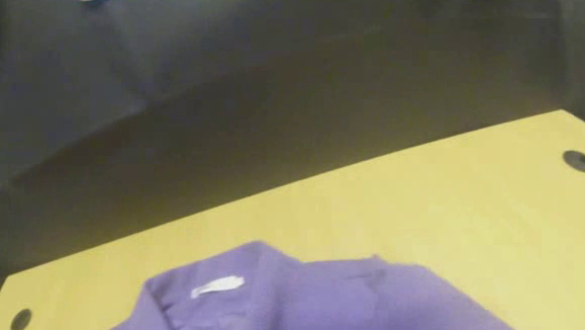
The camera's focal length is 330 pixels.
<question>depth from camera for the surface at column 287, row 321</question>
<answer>21 cm</answer>
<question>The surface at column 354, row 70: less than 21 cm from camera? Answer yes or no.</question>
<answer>No</answer>
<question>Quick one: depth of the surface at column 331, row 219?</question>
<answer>36 cm</answer>
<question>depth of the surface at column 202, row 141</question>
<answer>39 cm</answer>
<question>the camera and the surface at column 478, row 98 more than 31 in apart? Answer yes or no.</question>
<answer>No</answer>
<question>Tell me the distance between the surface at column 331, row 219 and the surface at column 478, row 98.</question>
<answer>32 cm</answer>
